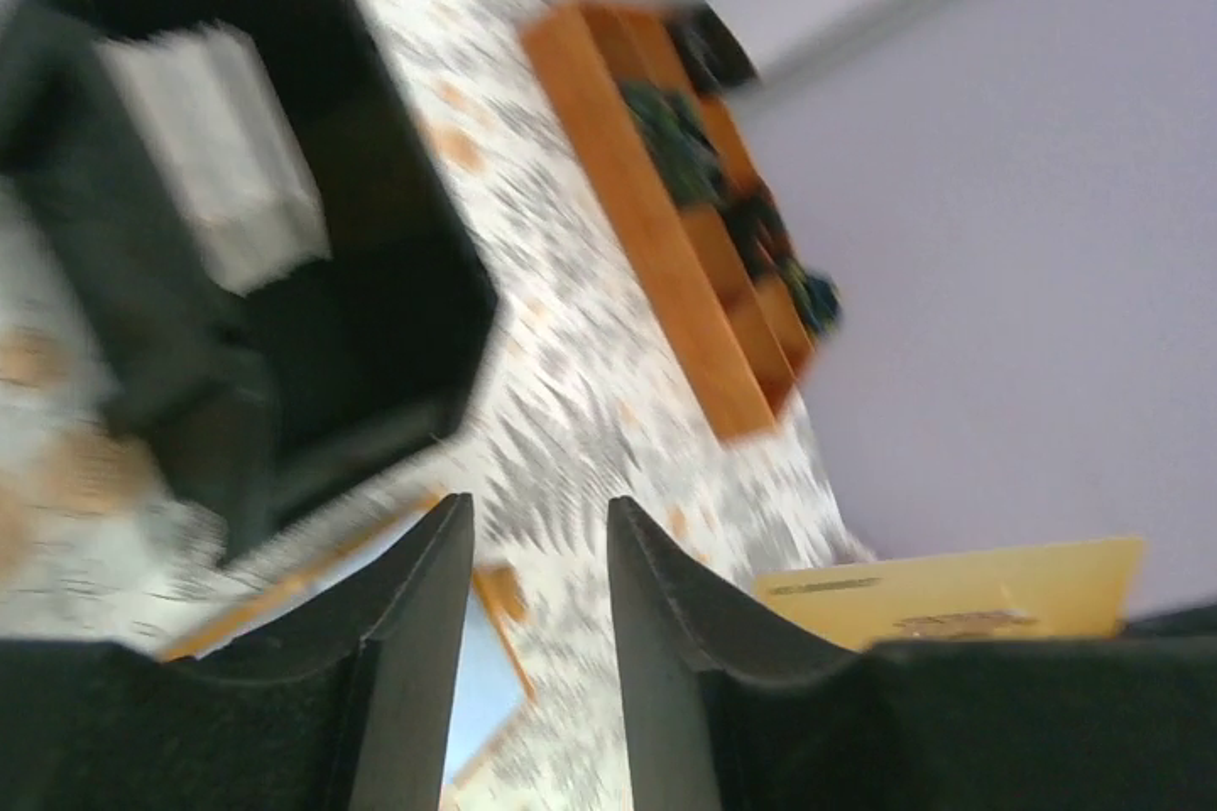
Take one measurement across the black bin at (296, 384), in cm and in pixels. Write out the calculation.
True size ≈ 12.4 cm
Opposite edges: (82, 302), (417, 134)
Size in pixels = √((417 - 82)² + (302 - 134)²) = 375 px
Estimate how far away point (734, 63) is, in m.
0.650
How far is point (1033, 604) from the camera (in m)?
0.174
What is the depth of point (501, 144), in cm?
46.1
